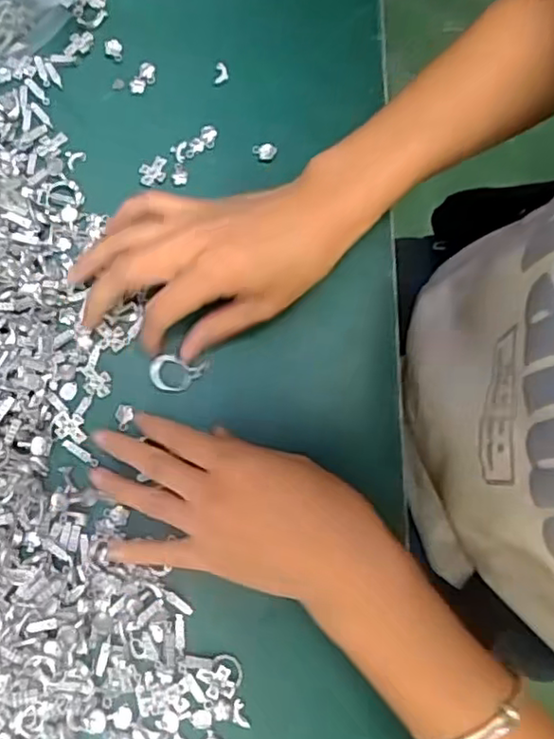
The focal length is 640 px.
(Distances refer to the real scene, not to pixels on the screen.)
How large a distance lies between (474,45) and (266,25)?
0.14 m

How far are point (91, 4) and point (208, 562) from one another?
36.2 cm

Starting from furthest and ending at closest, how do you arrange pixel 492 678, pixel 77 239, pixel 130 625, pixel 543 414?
pixel 77 239 → pixel 130 625 → pixel 492 678 → pixel 543 414

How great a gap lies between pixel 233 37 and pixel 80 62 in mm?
101

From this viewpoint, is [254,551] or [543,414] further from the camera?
[254,551]

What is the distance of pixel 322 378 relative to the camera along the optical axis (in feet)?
1.33

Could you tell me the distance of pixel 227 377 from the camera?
398 millimetres

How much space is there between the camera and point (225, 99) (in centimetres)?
40.5

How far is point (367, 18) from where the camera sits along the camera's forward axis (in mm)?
434

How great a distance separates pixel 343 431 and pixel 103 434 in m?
0.15

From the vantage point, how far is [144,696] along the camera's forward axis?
328mm

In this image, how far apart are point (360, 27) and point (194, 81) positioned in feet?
0.38

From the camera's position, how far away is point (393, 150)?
34.8 centimetres

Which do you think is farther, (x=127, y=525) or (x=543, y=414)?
(x=127, y=525)

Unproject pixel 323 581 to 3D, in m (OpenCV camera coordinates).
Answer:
(0.018, 0.096, 0.296)

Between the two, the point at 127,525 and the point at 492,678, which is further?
the point at 127,525

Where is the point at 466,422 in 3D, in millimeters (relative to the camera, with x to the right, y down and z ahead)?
(86, 25, 323)

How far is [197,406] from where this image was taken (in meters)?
0.39

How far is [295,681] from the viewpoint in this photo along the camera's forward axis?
344 millimetres

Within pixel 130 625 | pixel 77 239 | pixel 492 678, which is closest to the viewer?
pixel 492 678

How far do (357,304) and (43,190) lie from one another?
8.08 inches

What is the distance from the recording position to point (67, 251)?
0.37m

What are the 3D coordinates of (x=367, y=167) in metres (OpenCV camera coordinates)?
(0.043, -0.106, 0.344)
